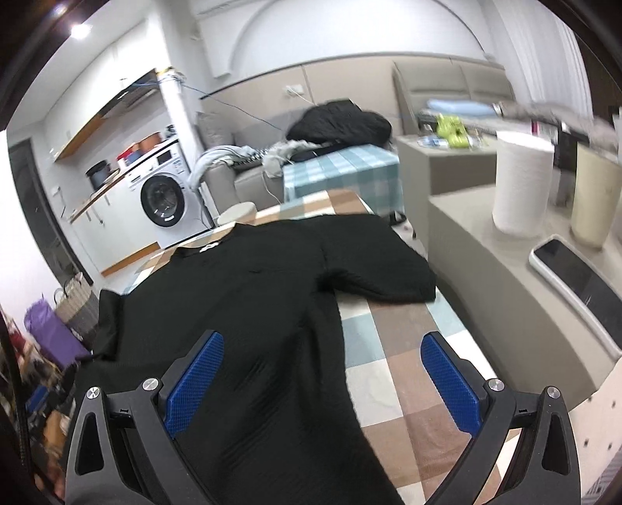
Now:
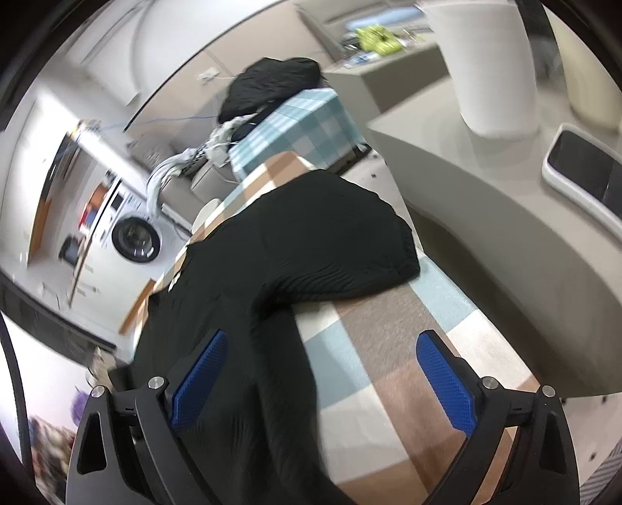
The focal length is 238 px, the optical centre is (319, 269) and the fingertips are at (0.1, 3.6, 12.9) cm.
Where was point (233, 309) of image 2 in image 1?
[277, 282]
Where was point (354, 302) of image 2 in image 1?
[383, 305]
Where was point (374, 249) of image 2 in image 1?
[409, 276]
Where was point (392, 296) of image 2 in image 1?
[412, 308]
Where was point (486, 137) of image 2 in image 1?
[503, 232]
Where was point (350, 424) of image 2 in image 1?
[363, 383]
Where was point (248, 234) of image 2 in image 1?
[306, 235]
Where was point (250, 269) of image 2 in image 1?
[305, 259]
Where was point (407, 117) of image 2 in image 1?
[458, 202]
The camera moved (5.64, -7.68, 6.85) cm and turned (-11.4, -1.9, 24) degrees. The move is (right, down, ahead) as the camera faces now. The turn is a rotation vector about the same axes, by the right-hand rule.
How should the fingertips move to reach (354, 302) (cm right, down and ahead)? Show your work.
Same point in image 1: (383, 305)
Lens distortion: small
Without the rotation = (383, 305) rotated by (11.4, 1.9, -24) degrees = (391, 228)
Shift in y = 228 − 302 = -74 px
Pixels from centre = 228 − 269 = -41 px
Depth = (focal length × move down − pixels from centre × move ahead) ÷ shift = (238 × (-7.68) − (-41) × 6.85) ÷ (-74) = (-1827.84 − (-280.85)) ÷ (-74) = -1546.99 ÷ (-74) = 20.9 cm
Right of the camera = (x − centre x) × depth ÷ focal length = (354 − 319) × 20.9 ÷ 238 = 3.1 cm
Down from the camera = (y − centre y) × depth ÷ focal length = (302 − 269) × 20.9 ÷ 238 = 2.9 cm
Offset = (right, down, depth) − fingertips = (3.1, 2.9, 20.9) − (0.1, 3.6, 12.9) = (3.0, -0.7, 8.0) cm
Between the fingers? no
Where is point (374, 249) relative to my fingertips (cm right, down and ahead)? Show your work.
Same point in image 1: (409, 276)
Lens distortion: small
Without the rotation = (409, 276) rotated by (11.4, 1.9, -24) degrees = (406, 189)
Shift in y = 189 − 249 = -60 px
Pixels from centre = 189 − 269 = -80 px
Depth = (focal length × move down − pixels from centre × move ahead) ÷ shift = (238 × (-7.68) − (-80) × 6.85) ÷ (-60) = (-1827.84 − (-548)) ÷ (-60) = -1279.84 ÷ (-60) = 21.3 cm
Right of the camera = (x − centre x) × depth ÷ focal length = (374 − 319) × 21.3 ÷ 238 = 4.9 cm
Down from the camera = (y − centre y) × depth ÷ focal length = (249 − 269) × 21.3 ÷ 238 = -1.8 cm
Offset = (right, down, depth) − fingertips = (4.9, -1.8, 21.3) − (0.1, 3.6, 12.9) = (4.8, -5.4, 8.4) cm
Between the fingers? no
